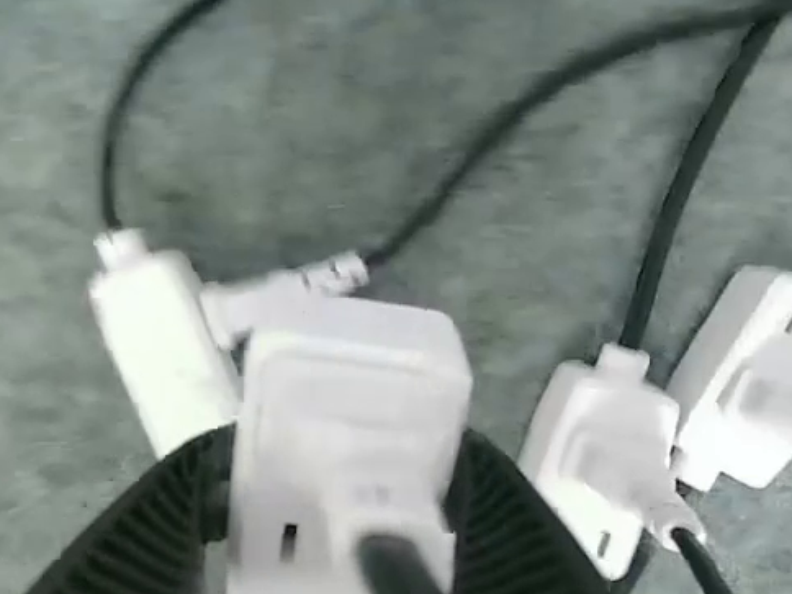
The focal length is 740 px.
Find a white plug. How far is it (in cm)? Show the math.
Position in the image: (761, 373)
Edges: (769, 269), (769, 481)
Size in pixels = 481 - 269 = 212 px
Real size ≈ 5.3 cm
Depth = focal length × real size / size in pixels = 740 × 5.3 / 212 = 18.5 cm
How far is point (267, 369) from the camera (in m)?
0.097
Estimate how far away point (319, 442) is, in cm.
10.1
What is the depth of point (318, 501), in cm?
10.3
